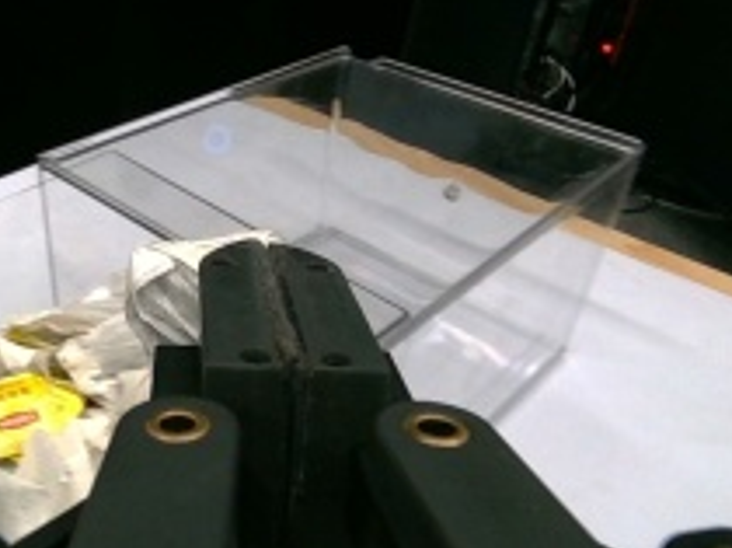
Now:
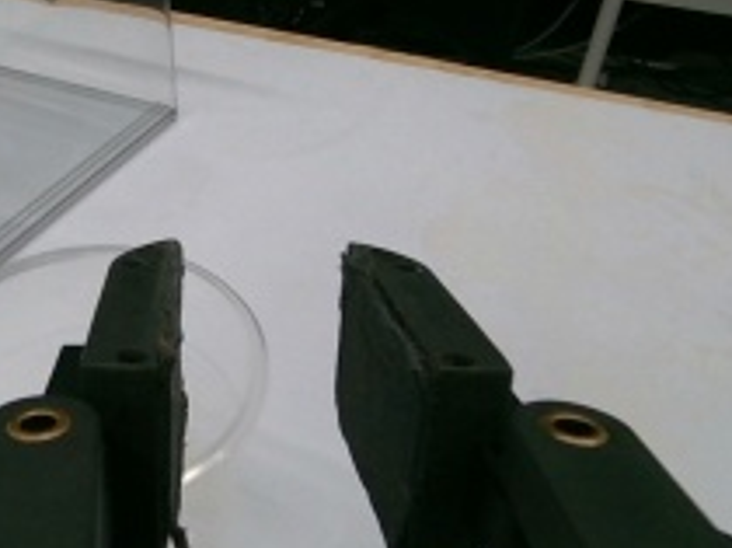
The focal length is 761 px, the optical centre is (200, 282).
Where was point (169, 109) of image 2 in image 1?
[559, 345]
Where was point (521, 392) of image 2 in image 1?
out of view
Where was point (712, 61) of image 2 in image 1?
out of view
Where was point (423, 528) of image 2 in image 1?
on the gripper
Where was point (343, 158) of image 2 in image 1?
out of view
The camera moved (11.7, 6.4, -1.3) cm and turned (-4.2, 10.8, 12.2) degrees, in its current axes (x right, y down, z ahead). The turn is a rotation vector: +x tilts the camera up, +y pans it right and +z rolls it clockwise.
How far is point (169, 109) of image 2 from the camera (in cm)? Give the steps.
In image 1: (559, 345)
Lens distortion: small
With the camera's turn undone = (559, 345) rotated by (4.2, -10.8, -12.2) degrees = (396, 230)
Disparity in x = 396 − 169 = 227 px
Pixels from centre = 396 − 200 = 196 px
Depth = (focal length × move right − pixels from centre × move ahead) / disparity = (761 × 11.7 − 196 × (-1.3)) / 227 = (8903.7 − (-254.8)) / 227 = 9158.5 / 227 = 40.3 cm
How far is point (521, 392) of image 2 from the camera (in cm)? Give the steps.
In image 1: out of view, so can't triangulate
Depth by eye ≈ 25.3 cm
